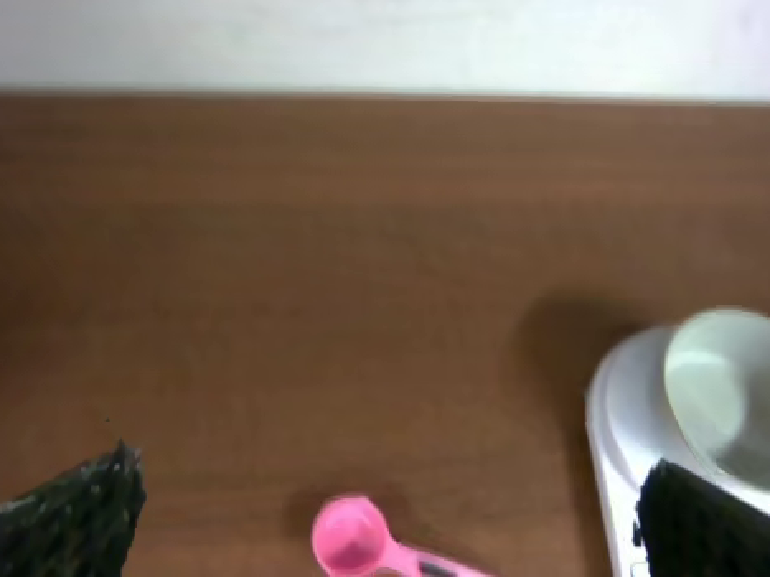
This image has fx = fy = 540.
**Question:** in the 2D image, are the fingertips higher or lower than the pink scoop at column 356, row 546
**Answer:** The fingertips are higher in the 2D image.

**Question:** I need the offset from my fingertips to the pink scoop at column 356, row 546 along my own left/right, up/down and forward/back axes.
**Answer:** That's 2.7 cm to the left, 22.4 cm down and 16.8 cm forward.

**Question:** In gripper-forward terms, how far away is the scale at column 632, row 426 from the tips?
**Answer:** That'd be 21.4 cm.

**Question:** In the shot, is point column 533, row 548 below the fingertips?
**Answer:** Yes.

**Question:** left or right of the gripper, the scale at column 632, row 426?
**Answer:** The answer is right.

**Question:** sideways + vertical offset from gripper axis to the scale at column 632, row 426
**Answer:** In the gripper frame, pointing the fingers straight at the scale at column 632, row 426 calls for a shift of 15.7 cm to the right and 16.4 cm down.

